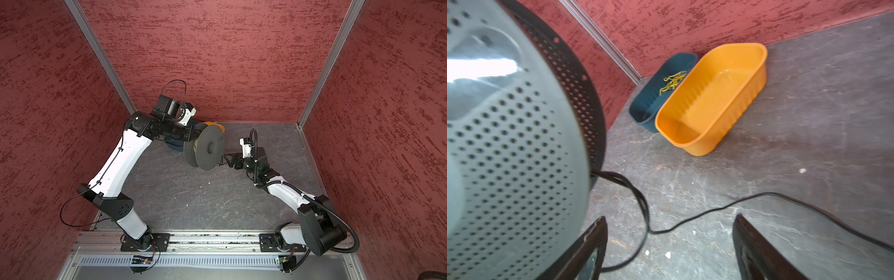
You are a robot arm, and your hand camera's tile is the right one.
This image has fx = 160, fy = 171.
Is 20 cm more than the distance from the fingertips to the spool at [507, 145]? Write 1 for yes and 0 for no. 1
